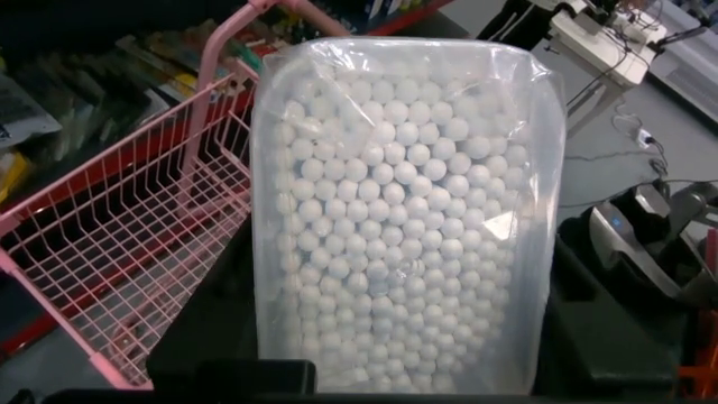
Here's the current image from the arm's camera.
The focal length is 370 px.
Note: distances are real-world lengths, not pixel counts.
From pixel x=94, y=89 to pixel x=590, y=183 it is 2.42 m.
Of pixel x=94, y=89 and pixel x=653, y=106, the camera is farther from pixel x=653, y=106.
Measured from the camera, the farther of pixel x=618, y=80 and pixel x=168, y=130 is pixel x=618, y=80.
